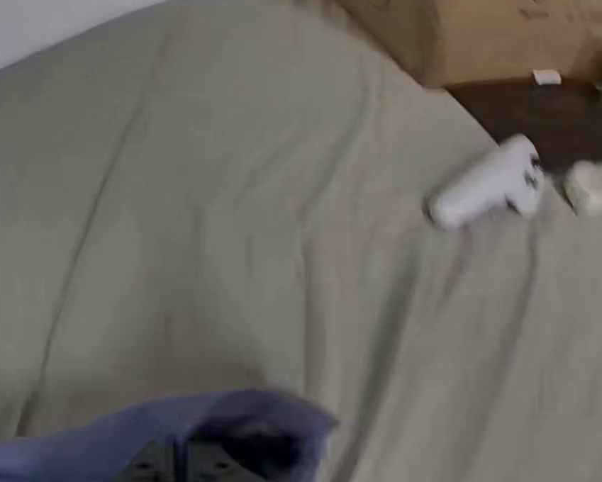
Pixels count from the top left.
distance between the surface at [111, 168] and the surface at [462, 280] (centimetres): 39.2
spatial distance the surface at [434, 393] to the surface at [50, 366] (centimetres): 30.8
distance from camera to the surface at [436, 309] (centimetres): 30.6
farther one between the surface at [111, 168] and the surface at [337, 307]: surface at [111, 168]
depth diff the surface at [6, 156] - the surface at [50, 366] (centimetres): 21.0
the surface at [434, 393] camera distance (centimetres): 26.7
